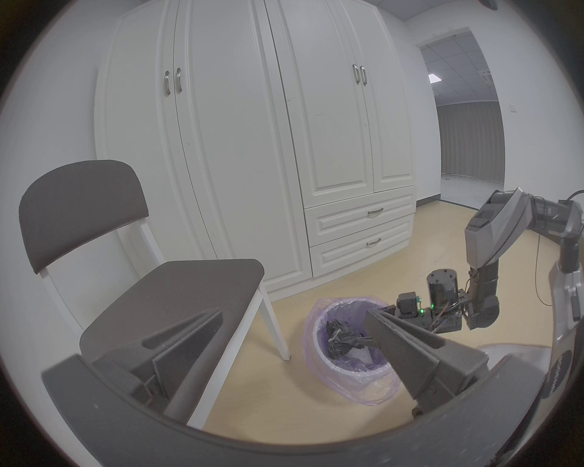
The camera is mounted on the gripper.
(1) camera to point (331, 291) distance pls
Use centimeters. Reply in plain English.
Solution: Point (331, 291) lies at roughly 79.0 centimeters from the camera.
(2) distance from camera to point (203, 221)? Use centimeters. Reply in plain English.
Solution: Looking through the camera, point (203, 221) is about 55.1 centimeters away.
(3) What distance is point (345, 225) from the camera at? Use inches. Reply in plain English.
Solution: The z-distance from the camera to point (345, 225) is 29.4 inches.
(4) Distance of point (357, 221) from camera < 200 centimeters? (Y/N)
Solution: Y.
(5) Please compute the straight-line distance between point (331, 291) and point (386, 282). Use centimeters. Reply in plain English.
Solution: The segment joining point (331, 291) and point (386, 282) has a length of 30.5 centimeters.
